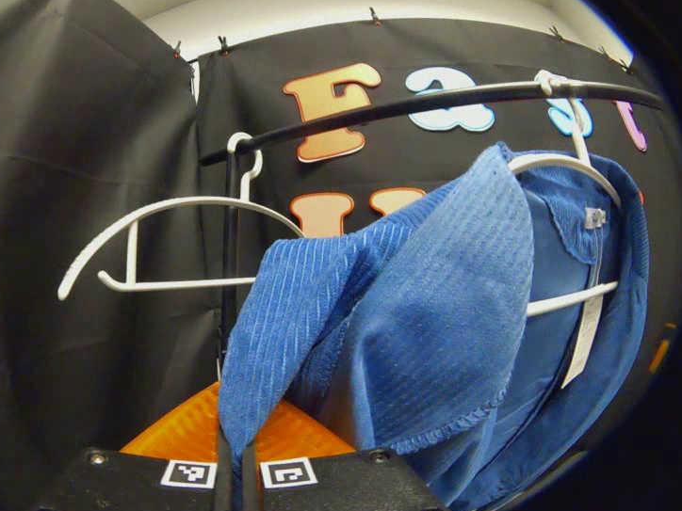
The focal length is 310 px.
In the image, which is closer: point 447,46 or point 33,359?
point 33,359

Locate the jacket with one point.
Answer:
[438,317]

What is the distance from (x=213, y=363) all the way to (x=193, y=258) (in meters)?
0.388

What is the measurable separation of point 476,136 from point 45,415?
1098mm

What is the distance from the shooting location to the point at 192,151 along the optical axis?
2.622 ft

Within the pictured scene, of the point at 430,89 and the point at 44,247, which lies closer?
the point at 44,247

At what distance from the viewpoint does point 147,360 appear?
1.809 feet

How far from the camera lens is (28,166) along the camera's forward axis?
0.856 ft

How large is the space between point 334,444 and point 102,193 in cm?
62.9

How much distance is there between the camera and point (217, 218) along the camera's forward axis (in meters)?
0.786

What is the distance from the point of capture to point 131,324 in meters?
0.517

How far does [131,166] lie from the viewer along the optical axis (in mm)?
532

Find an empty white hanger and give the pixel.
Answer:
[167, 216]

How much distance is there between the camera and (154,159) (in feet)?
2.022

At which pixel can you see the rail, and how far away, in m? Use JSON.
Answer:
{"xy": [437, 96], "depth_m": 0.208}

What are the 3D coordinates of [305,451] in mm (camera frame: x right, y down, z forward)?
(-5, 77, 84)

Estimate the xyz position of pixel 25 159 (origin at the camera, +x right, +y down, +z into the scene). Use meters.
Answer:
(-0.483, -0.174, 0.252)

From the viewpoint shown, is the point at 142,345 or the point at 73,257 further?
the point at 142,345

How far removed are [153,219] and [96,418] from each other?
1.789 ft

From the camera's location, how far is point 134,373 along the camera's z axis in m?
0.505
